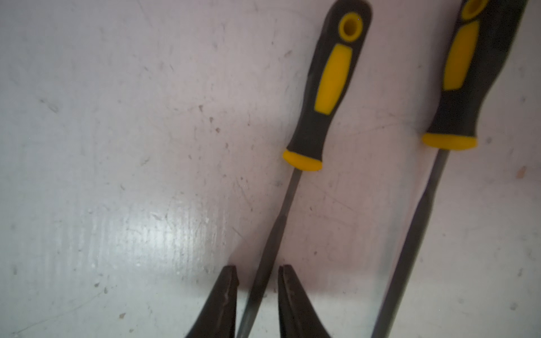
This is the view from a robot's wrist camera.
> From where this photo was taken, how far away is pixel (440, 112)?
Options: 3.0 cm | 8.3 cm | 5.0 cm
8.3 cm
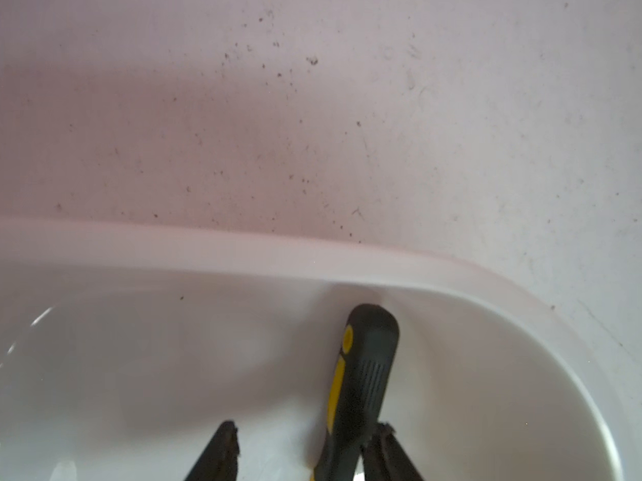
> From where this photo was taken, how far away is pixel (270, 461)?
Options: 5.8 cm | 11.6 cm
11.6 cm
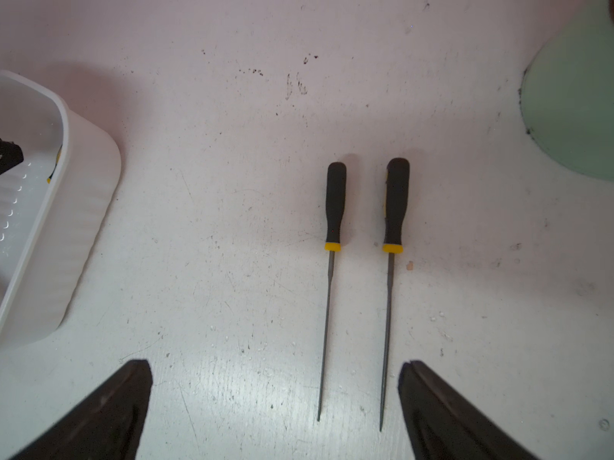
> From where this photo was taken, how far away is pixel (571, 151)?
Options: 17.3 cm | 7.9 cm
17.3 cm
